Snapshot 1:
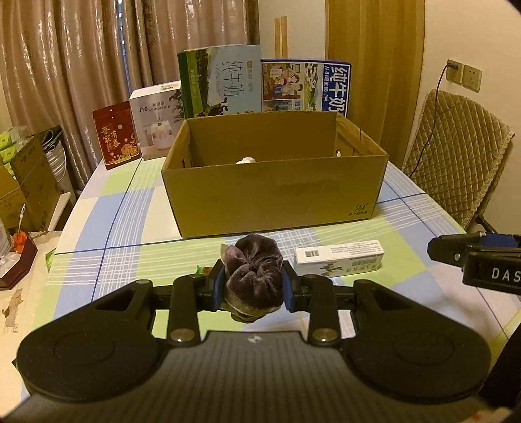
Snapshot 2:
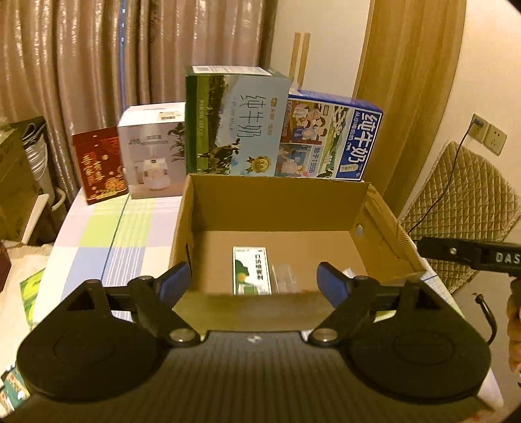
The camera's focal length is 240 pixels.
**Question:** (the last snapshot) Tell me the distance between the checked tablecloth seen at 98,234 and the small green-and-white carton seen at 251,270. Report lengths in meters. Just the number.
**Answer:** 0.315

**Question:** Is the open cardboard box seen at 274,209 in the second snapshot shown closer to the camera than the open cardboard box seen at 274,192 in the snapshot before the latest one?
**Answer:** nope

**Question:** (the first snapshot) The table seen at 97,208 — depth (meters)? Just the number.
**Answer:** 0.453

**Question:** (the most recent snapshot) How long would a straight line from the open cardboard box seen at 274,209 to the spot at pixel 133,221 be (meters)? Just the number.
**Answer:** 0.287

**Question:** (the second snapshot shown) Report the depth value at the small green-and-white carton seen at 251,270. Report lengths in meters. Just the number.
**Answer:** 0.369

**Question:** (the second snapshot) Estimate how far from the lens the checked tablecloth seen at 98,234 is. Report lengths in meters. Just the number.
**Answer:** 0.413

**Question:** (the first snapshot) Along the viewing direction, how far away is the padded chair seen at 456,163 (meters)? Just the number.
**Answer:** 0.657

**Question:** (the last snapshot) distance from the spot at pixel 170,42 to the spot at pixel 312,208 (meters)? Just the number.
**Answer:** 1.180

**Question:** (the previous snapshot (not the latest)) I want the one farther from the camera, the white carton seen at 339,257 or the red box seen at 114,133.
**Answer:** red box

